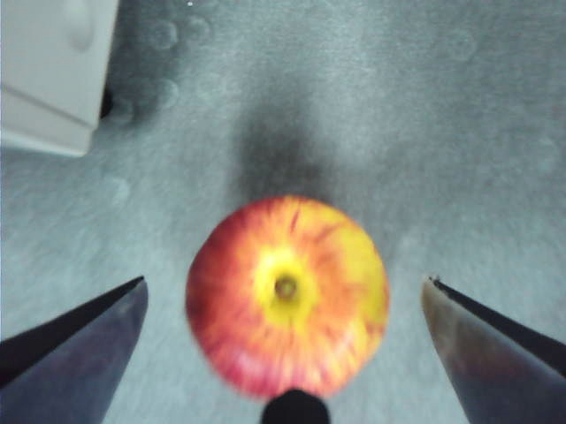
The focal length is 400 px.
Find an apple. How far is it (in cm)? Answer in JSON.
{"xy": [287, 287], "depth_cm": 12.9}
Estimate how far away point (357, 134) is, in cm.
20.4
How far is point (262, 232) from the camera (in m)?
0.131
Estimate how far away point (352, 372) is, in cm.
12.8
